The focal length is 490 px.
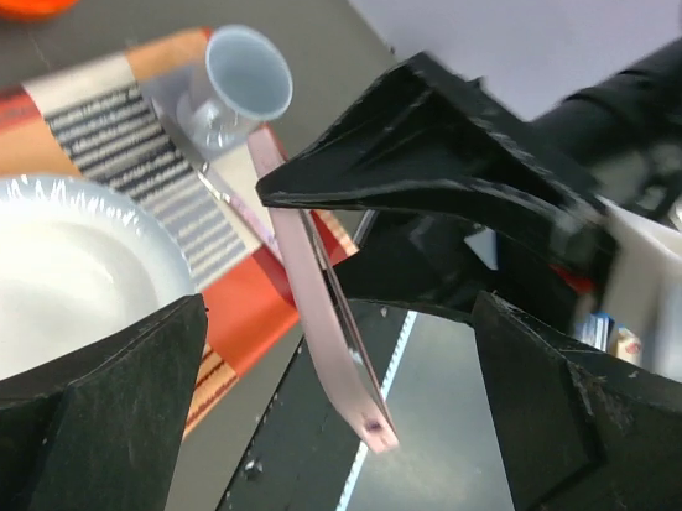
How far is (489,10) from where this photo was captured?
694 mm

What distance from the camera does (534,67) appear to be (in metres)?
0.738

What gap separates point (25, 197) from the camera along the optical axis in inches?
13.37

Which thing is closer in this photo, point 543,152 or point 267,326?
point 543,152

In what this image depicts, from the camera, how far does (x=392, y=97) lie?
0.197 metres

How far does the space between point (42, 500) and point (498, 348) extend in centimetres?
10.2

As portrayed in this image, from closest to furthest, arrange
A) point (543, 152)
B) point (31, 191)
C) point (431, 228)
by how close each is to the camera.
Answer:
point (543, 152)
point (431, 228)
point (31, 191)

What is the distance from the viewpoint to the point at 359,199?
7.15 inches

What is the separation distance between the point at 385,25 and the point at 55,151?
56.5 centimetres

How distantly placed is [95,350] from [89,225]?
1.018 feet

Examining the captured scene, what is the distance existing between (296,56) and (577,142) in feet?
1.564

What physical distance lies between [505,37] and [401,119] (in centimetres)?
63.5

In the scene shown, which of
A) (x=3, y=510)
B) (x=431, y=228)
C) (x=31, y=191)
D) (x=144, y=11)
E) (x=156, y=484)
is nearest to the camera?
(x=3, y=510)

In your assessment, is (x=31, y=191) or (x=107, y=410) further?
(x=31, y=191)

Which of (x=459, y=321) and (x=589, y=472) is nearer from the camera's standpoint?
(x=589, y=472)

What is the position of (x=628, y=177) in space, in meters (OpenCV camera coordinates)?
(0.112, -0.030, 0.188)

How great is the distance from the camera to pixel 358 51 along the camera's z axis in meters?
0.673

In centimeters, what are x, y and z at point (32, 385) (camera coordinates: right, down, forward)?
(-5.1, 2.2, 8.0)

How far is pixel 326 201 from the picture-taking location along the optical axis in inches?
7.37

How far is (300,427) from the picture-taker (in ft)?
1.576

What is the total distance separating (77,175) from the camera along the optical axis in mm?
394

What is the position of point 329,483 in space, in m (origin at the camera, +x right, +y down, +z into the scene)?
(-0.011, 0.227, 0.485)
